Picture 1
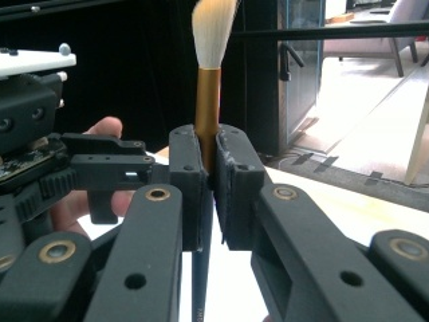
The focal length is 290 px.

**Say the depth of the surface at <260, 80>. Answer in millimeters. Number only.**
1523

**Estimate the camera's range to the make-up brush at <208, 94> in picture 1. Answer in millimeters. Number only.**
95

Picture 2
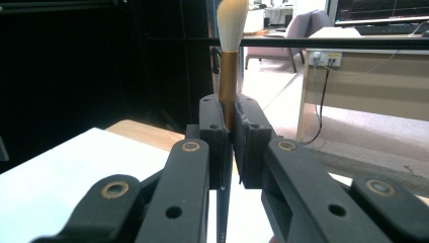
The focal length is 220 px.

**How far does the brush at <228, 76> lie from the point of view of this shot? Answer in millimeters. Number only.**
94

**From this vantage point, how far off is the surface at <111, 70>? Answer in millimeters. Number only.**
1474

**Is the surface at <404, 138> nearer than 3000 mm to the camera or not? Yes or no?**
yes

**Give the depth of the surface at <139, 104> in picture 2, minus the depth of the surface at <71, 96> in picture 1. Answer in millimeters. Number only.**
499

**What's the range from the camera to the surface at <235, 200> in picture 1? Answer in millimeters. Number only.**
85

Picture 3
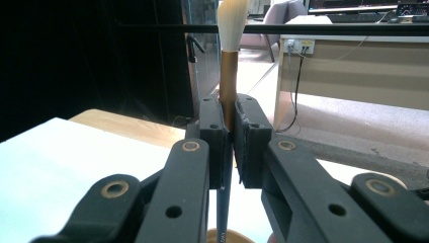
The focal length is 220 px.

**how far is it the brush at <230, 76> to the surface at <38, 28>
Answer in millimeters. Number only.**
1473

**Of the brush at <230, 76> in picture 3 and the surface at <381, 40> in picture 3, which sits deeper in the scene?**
surface at <381, 40> in picture 3

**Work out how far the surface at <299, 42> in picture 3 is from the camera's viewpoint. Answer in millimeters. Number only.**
1301

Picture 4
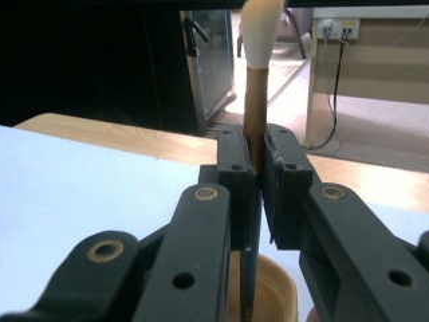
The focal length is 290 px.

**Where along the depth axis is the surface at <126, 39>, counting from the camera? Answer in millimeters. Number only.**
1404

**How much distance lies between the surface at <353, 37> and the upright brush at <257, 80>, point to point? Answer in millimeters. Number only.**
1364

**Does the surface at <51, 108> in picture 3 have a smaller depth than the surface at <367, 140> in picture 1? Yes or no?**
yes

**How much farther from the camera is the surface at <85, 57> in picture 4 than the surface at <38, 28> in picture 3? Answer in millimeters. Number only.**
356

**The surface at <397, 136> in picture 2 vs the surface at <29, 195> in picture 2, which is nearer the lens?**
surface at <29, 195> in picture 2

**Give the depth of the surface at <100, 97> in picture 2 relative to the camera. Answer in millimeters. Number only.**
1424

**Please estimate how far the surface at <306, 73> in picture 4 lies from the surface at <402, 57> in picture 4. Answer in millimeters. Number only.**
1579

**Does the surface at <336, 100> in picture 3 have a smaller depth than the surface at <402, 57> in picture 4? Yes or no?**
no

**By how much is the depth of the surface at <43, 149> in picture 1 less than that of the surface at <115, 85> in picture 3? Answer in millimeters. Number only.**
1461

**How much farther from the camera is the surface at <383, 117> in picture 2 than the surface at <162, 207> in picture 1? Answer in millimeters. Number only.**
1856

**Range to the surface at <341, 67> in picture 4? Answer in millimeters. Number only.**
1310

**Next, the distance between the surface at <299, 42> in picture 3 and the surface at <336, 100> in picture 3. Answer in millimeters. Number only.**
1081

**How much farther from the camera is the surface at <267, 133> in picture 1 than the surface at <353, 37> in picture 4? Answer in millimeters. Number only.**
470

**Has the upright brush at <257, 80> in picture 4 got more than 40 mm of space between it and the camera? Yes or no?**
yes

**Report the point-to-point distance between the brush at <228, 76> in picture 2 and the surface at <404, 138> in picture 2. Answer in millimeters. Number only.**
2096

